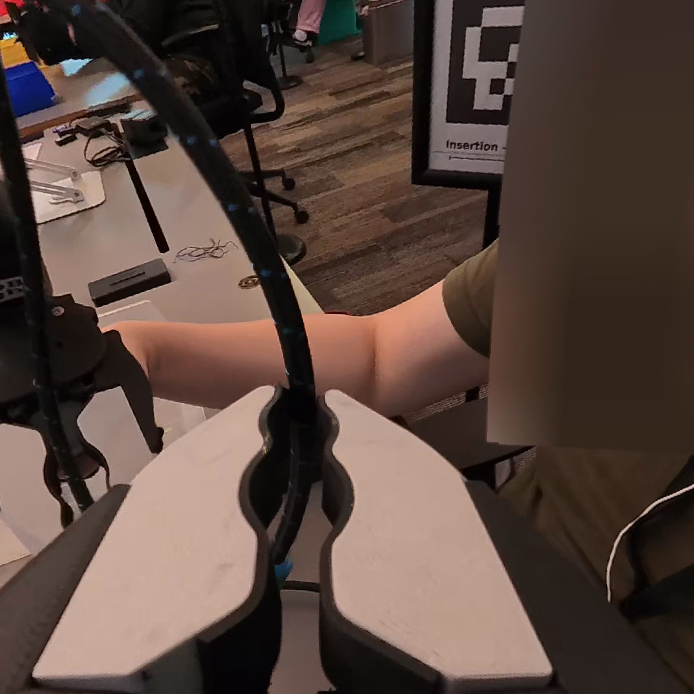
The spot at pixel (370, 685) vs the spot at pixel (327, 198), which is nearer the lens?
The spot at pixel (370, 685)
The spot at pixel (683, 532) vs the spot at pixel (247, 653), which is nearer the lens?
The spot at pixel (247, 653)
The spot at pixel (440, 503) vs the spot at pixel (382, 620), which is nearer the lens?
The spot at pixel (382, 620)
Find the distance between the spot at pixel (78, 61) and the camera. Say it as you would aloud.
Two hundred thirty-one centimetres
